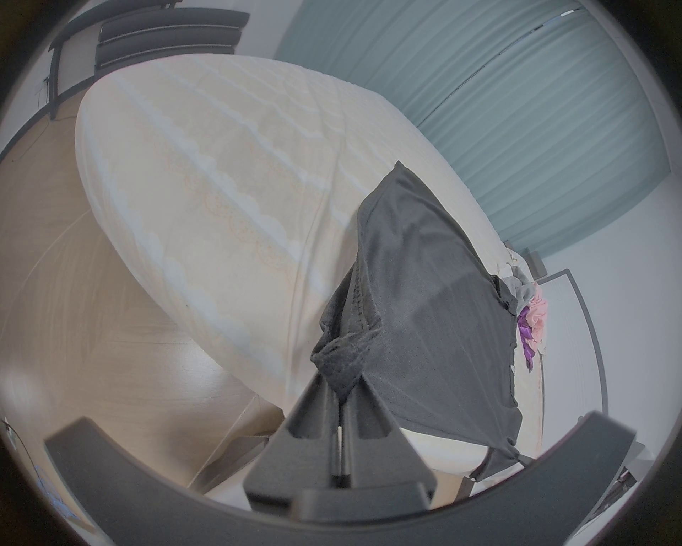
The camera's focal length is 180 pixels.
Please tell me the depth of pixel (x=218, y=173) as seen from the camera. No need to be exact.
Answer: 13 cm
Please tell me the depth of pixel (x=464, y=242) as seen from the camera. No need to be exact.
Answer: 37 cm
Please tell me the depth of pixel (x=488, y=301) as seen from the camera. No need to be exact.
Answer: 34 cm
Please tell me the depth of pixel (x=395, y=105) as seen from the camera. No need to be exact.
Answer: 110 cm
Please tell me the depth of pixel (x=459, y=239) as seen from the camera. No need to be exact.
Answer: 37 cm
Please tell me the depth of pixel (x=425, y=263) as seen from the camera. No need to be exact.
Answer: 24 cm
